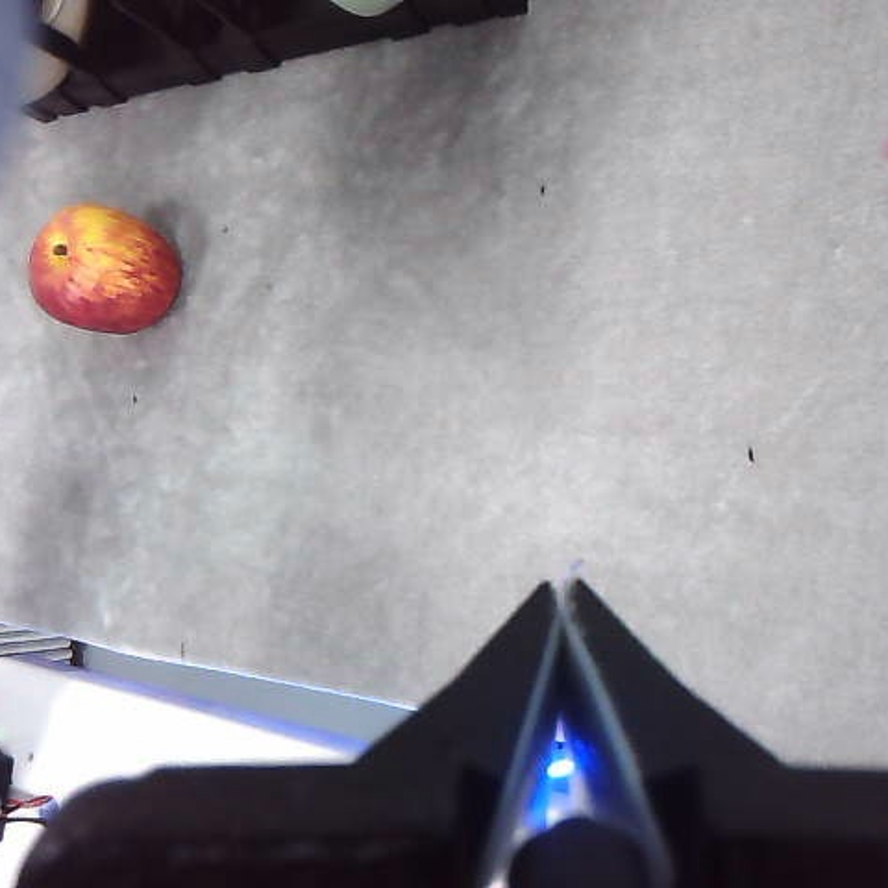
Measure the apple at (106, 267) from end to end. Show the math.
True size ≈ 7.2 cm
Edge pixels: (85, 330), (125, 211)
Apparent size = √((125 − 85)² + (330 − 211)²) = 126 px
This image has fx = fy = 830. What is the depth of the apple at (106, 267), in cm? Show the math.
Depth = focal length × true size / apparent size = 830 × 7.2 / 126 = 47.4 cm
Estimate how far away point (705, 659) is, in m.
0.350
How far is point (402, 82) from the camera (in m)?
0.451
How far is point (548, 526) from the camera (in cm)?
38.9
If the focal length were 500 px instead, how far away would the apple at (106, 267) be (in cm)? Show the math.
Depth = focal length × true size / apparent size = 500 × 7.2 / 126 = 28.6 cm
